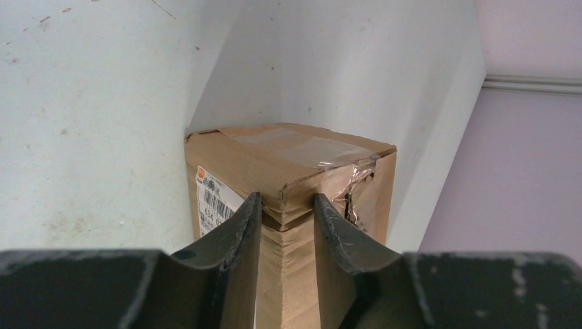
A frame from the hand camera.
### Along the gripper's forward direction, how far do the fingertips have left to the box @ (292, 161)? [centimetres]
About 1.7 cm

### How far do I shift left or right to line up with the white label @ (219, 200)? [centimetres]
4.2 cm left

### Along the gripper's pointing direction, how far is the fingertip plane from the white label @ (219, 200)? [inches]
About 0.6 in

